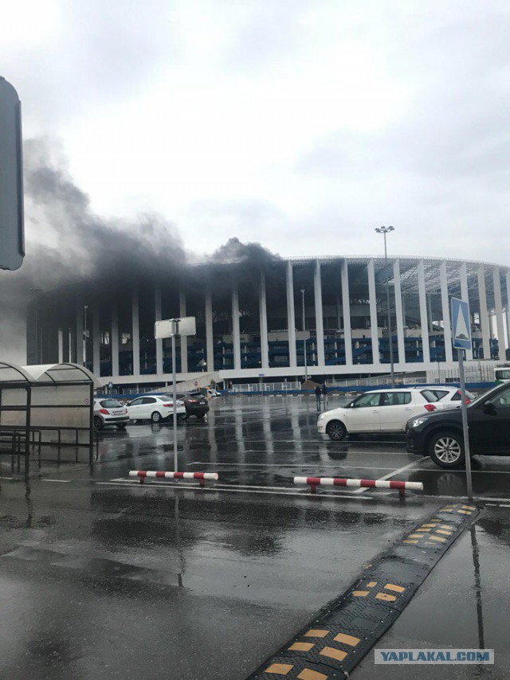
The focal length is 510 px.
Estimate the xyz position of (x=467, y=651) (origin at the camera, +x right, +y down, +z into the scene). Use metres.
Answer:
(1.43, 2.10, 3.46)

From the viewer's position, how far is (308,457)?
13.1m

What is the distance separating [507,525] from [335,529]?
2104 millimetres

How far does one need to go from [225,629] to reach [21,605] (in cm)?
193

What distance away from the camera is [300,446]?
50.6 feet

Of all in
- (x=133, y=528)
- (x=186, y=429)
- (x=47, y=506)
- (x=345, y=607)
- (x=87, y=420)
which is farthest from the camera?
(x=186, y=429)

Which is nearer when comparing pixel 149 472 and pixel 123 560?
pixel 123 560

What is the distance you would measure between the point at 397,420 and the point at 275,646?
475 inches

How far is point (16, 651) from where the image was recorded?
370 centimetres

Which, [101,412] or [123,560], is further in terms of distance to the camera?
[101,412]

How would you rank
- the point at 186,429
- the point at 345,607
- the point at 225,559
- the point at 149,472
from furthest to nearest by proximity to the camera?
1. the point at 186,429
2. the point at 149,472
3. the point at 225,559
4. the point at 345,607

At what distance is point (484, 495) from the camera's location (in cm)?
797

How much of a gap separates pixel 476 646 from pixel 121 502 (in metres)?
6.45

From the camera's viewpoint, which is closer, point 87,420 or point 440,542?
point 440,542

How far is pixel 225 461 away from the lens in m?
13.0

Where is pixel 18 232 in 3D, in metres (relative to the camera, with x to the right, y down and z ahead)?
(-0.93, -0.43, 2.02)

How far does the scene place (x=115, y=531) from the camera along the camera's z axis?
685 cm

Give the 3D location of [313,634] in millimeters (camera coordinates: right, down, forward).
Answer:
(433, 2178, 3797)

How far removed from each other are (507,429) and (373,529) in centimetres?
454

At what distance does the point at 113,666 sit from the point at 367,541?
3.46 metres

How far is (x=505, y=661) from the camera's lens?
3318mm

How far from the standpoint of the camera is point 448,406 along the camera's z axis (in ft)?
48.8

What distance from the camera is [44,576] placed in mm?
5266
